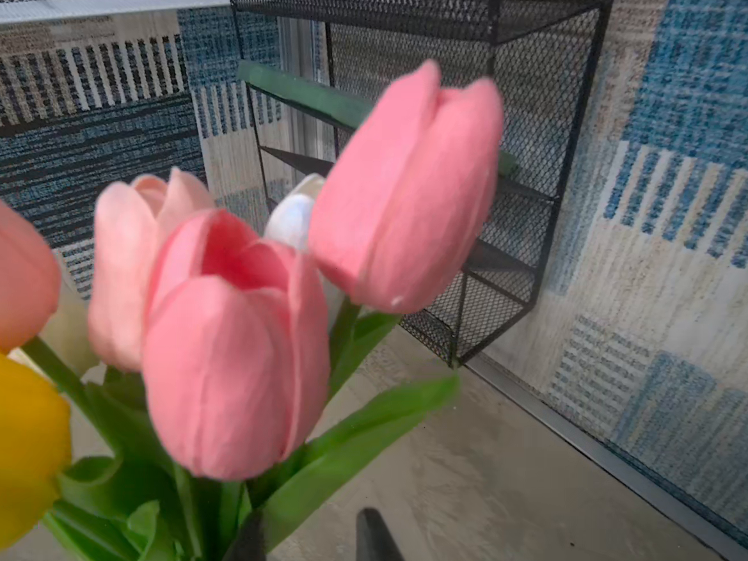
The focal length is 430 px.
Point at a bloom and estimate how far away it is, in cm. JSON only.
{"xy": [236, 329], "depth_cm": 6.3}
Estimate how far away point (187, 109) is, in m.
0.577
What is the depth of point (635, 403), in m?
0.397
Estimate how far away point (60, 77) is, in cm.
48.3
